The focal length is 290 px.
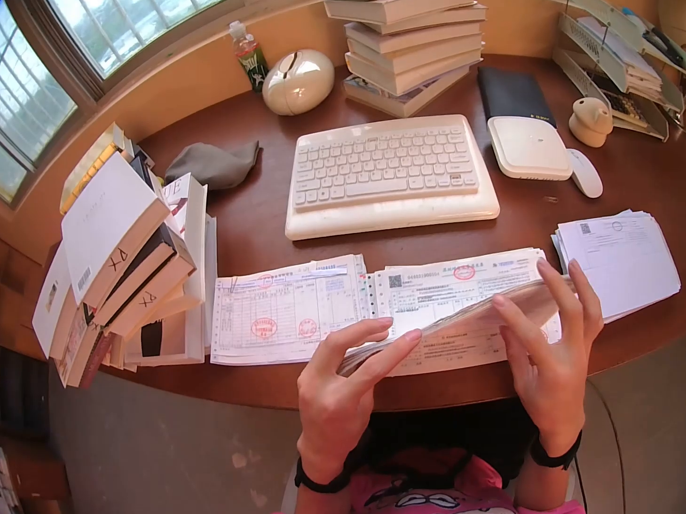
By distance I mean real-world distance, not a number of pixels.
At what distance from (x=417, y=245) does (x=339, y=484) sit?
0.325 metres

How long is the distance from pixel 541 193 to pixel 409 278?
270 millimetres

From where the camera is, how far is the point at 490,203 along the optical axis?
37.5cm

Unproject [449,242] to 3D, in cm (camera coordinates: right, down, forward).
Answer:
(14.9, -2.1, 38.7)

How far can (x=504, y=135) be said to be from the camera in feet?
1.270

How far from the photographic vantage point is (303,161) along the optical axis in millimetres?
457

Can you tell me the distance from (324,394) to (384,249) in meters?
0.246

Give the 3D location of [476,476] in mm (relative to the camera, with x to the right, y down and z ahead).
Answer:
(256, 432, 399)

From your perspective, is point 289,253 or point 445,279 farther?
point 289,253

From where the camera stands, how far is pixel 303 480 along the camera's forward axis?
0.798 ft

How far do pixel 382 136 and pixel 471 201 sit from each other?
0.577ft

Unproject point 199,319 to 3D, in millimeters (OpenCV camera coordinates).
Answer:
(-212, 90, 383)

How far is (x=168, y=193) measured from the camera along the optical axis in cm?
40.8

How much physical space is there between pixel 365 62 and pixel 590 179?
0.477 m

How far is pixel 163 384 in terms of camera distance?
41.7cm

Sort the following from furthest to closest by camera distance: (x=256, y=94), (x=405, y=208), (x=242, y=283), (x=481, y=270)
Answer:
(x=256, y=94), (x=242, y=283), (x=405, y=208), (x=481, y=270)

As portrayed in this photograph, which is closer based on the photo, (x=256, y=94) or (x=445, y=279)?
(x=445, y=279)

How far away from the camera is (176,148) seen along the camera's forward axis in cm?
70.1

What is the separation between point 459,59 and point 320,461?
0.709 m

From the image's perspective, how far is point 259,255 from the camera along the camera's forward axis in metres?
0.468

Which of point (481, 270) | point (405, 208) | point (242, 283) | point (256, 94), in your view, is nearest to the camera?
point (481, 270)

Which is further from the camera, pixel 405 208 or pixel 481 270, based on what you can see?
pixel 405 208

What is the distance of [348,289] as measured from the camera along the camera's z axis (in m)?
0.395
